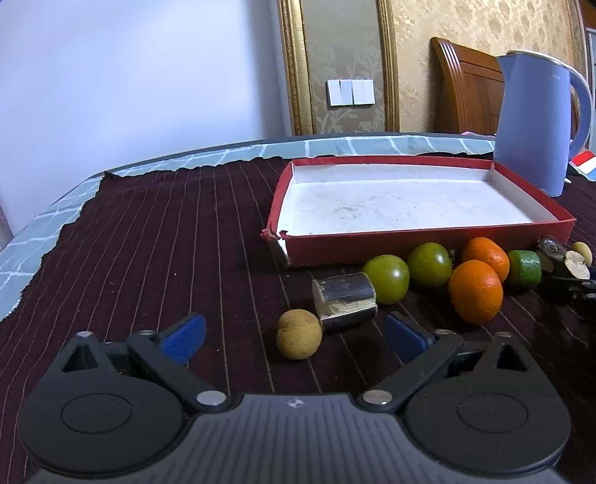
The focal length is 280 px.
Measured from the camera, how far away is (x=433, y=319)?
0.558 feet

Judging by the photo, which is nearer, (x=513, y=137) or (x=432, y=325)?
(x=432, y=325)

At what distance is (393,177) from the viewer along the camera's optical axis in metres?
0.37

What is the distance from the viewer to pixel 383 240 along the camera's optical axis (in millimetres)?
205

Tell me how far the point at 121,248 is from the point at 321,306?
0.26m

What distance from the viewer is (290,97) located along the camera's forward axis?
804mm

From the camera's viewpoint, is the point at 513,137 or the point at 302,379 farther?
the point at 513,137

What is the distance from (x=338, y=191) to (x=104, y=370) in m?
0.32

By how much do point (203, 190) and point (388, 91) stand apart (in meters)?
0.81

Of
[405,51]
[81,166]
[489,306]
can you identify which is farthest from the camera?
[405,51]

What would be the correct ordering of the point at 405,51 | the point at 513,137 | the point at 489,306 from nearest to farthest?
the point at 489,306
the point at 513,137
the point at 405,51

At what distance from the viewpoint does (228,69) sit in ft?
2.60

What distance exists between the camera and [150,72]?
720 mm

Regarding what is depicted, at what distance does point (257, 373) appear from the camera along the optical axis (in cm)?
15.2

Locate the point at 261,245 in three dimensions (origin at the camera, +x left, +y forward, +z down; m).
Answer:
(0.035, 0.269, 0.003)

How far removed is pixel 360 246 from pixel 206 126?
850mm

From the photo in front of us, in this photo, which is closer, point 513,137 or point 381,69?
point 513,137

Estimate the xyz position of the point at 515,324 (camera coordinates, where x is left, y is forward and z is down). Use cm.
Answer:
(-15.8, 15.4, 5.9)

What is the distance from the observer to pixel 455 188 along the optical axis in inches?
13.35

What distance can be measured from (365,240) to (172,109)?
0.88 m

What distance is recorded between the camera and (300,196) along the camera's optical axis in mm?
346

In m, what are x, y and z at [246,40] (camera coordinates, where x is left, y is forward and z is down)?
(0.169, 0.752, -0.669)

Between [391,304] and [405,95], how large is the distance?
3.462 ft
